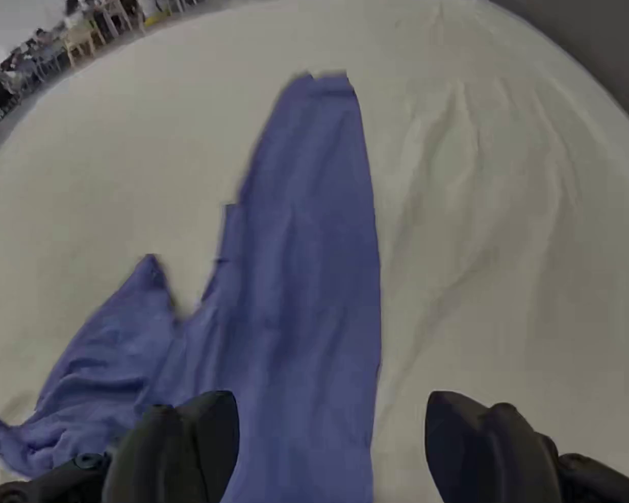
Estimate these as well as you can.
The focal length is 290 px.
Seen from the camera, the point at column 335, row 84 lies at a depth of 35.8 cm.
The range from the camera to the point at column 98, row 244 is 27.7 cm.
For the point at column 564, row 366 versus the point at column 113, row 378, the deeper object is the point at column 113, row 378.
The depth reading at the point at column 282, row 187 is 27.1 cm.
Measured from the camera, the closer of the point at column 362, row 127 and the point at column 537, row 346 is the point at column 537, row 346.
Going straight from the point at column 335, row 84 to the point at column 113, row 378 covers 42.3 cm.
